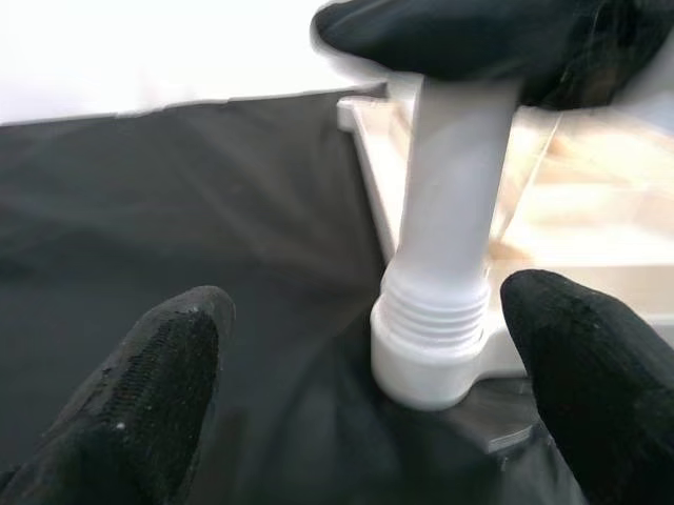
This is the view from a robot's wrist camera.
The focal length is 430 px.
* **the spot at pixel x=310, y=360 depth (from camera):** 24.2 centimetres
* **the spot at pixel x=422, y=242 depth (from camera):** 17.5 centimetres
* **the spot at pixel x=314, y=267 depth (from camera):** 32.3 centimetres
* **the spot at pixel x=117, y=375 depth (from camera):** 6.4 centimetres
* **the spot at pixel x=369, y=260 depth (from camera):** 32.7 centimetres
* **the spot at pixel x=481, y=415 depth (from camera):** 20.4 centimetres
